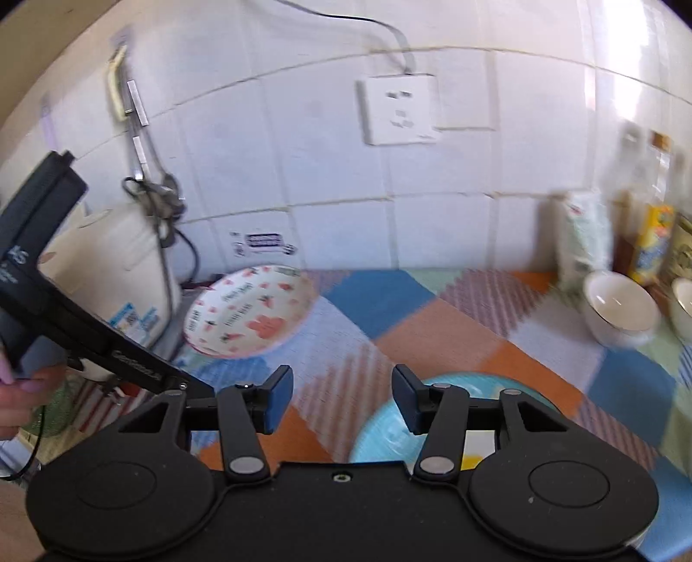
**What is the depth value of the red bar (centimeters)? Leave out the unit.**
Red bar not visible.

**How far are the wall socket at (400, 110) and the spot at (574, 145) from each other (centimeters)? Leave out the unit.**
25.1

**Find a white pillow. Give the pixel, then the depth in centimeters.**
Not in frame.

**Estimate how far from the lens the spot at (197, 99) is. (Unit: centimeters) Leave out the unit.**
38.5

